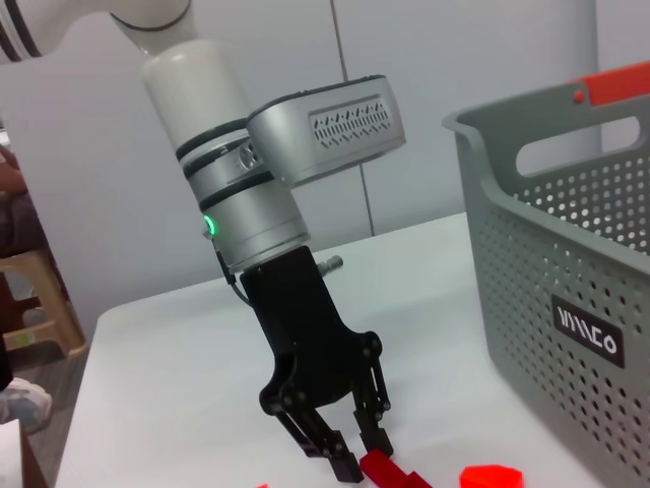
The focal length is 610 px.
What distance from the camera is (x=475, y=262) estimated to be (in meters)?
0.449

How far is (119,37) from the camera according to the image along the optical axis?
67.6 centimetres

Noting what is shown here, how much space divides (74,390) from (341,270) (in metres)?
1.741

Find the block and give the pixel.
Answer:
(391, 474)

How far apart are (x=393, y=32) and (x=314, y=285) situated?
0.447m

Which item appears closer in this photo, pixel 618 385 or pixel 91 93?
pixel 618 385

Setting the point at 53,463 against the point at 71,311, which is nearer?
the point at 53,463

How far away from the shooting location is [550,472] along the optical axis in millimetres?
375

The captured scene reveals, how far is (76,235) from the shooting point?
749 mm

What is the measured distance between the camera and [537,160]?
834 mm

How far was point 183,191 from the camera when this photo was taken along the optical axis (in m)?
0.750

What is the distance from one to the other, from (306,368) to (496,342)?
0.160m

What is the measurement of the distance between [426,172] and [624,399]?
1.707ft

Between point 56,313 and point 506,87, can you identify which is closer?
point 506,87

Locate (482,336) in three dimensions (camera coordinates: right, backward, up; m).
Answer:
(0.129, -0.527, -0.076)

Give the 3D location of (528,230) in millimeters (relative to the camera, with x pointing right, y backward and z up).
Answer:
(111, -347, 9)

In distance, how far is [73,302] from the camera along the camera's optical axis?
0.780 meters

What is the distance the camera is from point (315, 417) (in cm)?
37.4
